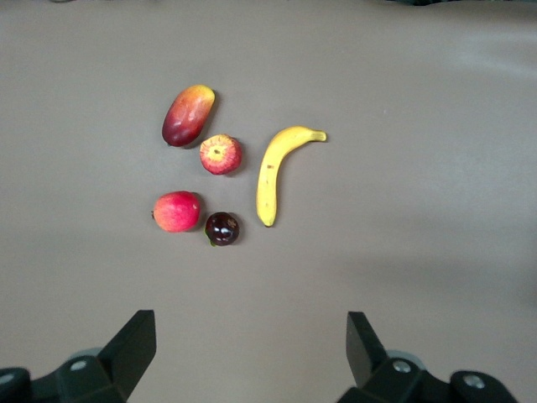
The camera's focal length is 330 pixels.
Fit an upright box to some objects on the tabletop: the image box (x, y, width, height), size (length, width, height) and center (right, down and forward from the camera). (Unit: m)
1. red apple: [162, 85, 53, 62], [0.116, 0.061, 0.054], [-0.138, -0.150, 0.584] m

